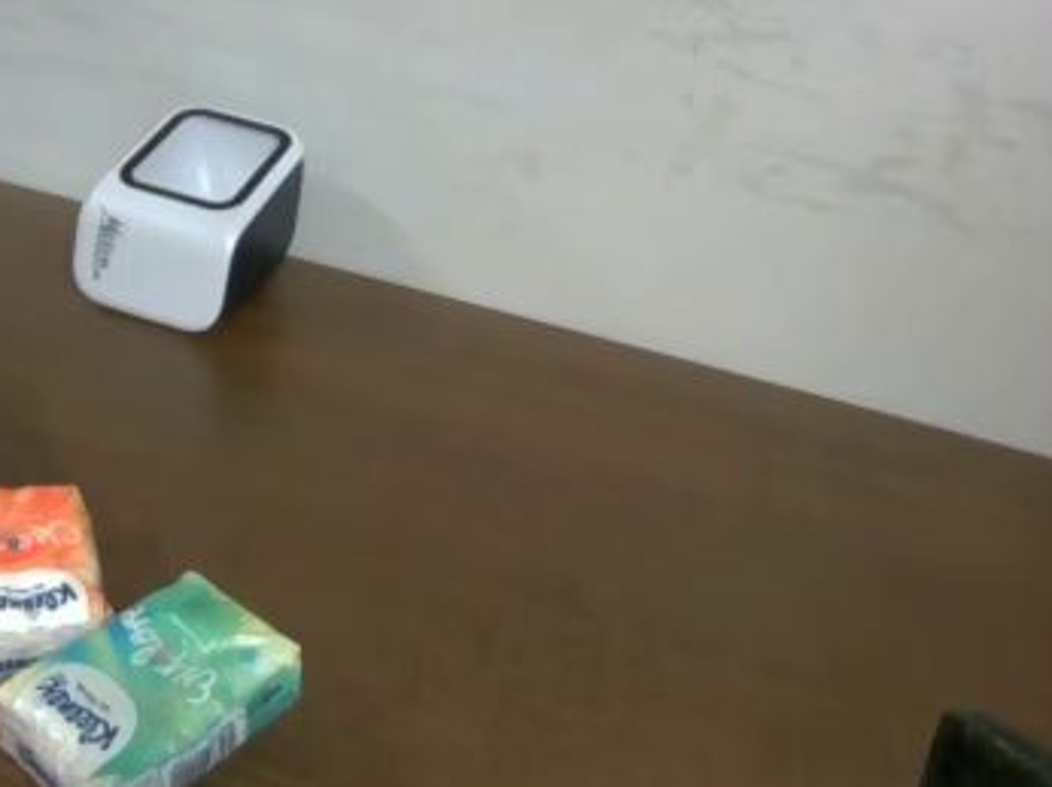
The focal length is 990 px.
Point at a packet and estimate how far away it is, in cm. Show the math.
Pixel: (135, 706)
Edges: (34, 777), (259, 621)
Span in the image = √((259 − 34)² + (777 − 621)²) = 274 px
Actual span ≈ 7.5 cm
Depth = focal length × actual span ÷ span in the image = 990 × 7.5 ÷ 274 = 27.1 cm
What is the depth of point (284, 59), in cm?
60.7
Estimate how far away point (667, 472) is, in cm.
50.3
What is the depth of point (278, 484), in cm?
43.2
